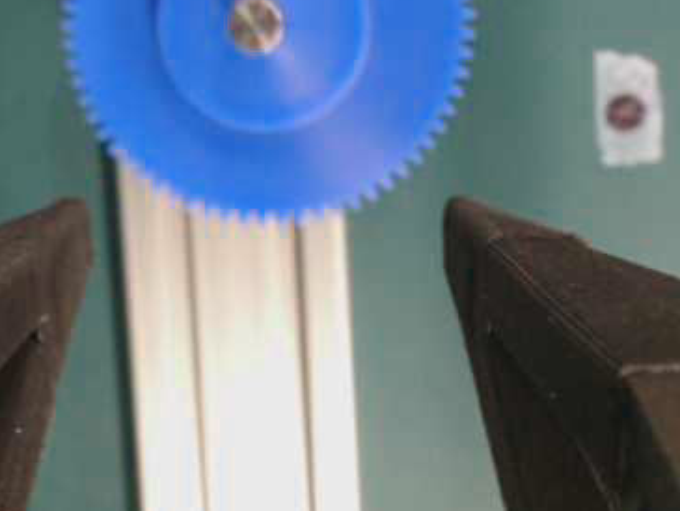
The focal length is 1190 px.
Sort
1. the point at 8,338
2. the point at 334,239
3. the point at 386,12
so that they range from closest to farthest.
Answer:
the point at 8,338, the point at 386,12, the point at 334,239

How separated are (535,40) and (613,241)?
6.3 centimetres

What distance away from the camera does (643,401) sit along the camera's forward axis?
0.299 ft

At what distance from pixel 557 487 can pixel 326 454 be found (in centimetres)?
22.9

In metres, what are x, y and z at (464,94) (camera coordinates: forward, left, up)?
(0.342, -0.036, 0.047)

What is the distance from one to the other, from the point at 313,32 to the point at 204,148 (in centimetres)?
4.1

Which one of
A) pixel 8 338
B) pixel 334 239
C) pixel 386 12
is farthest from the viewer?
pixel 334 239

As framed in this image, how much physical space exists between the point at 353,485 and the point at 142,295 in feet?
0.276

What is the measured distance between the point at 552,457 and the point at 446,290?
22.5 centimetres

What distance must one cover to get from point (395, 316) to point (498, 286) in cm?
22.1

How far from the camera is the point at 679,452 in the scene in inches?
3.44

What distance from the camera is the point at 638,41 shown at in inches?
13.33

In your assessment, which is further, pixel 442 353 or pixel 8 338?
pixel 442 353

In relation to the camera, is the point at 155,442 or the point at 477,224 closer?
the point at 477,224

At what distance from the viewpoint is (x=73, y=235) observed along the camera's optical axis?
0.529 feet

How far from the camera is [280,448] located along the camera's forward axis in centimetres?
35.0

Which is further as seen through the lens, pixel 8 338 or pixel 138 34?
pixel 138 34

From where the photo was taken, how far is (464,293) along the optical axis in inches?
6.20

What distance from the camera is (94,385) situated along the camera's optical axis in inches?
14.16

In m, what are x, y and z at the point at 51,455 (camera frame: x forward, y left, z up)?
(0.364, 0.088, -0.061)

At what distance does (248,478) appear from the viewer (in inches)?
13.82

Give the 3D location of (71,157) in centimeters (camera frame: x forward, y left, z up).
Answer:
(34.7, 7.9, 2.9)

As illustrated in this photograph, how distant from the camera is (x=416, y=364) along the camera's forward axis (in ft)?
1.175
